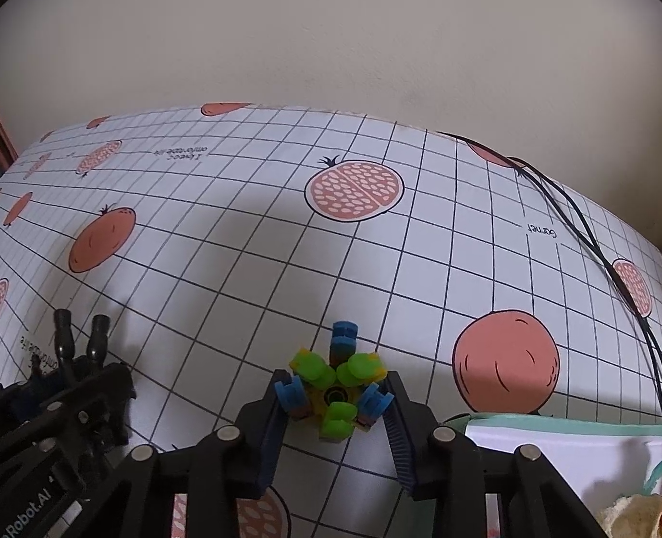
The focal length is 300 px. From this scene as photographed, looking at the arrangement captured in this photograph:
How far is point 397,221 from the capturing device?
0.18 metres

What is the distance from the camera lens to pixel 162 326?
0.14 metres

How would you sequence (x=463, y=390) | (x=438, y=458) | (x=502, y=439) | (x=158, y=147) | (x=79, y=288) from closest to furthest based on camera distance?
1. (x=438, y=458)
2. (x=502, y=439)
3. (x=463, y=390)
4. (x=79, y=288)
5. (x=158, y=147)

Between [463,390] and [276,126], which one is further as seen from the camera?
[276,126]

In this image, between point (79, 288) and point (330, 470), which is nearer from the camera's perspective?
point (330, 470)

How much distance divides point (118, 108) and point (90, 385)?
1.904ft

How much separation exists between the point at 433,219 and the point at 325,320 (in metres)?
0.10

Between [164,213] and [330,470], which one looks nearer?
[330,470]

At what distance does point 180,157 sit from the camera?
230 millimetres

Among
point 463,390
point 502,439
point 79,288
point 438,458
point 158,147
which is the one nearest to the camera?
point 438,458

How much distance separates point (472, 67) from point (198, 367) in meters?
0.35

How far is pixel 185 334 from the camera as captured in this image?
137 millimetres

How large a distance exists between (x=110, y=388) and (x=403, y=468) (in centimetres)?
12.1

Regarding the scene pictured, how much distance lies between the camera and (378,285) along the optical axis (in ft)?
0.50

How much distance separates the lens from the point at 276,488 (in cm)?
9.6

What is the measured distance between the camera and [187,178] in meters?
0.21

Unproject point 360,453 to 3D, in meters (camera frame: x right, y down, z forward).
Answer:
(0.012, 0.076, 0.106)

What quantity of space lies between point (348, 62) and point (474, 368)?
329 mm

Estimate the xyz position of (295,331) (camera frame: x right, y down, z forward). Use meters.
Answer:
(-0.017, 0.030, 0.138)

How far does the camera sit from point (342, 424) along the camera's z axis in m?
0.08

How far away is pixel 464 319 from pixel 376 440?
76mm

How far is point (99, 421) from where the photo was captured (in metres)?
0.09

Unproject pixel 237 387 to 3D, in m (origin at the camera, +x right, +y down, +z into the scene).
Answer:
(-0.043, 0.053, 0.122)
